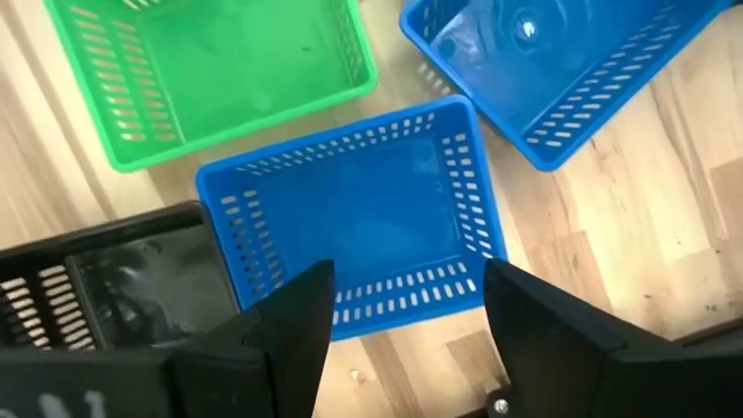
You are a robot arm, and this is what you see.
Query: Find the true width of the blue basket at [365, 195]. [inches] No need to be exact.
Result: 6 in
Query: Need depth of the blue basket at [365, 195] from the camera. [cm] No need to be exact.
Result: 26 cm
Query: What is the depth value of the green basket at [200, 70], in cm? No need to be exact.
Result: 25 cm
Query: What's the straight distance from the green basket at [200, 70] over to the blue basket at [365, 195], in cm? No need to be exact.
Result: 14 cm
